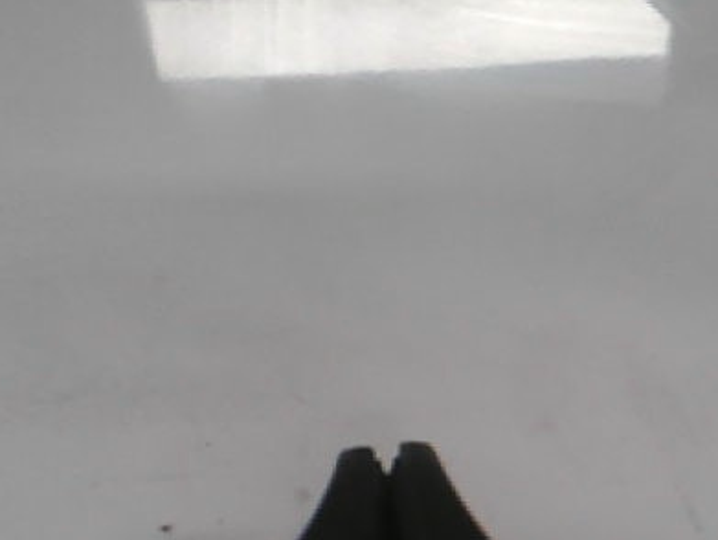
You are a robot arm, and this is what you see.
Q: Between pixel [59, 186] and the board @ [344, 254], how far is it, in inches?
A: I get 2.1 inches.
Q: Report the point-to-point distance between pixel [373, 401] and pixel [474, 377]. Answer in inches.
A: I get 0.7 inches.
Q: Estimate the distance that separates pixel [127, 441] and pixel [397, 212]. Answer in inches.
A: Around 2.4 inches.
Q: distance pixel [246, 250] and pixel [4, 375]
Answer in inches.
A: ~1.8 inches
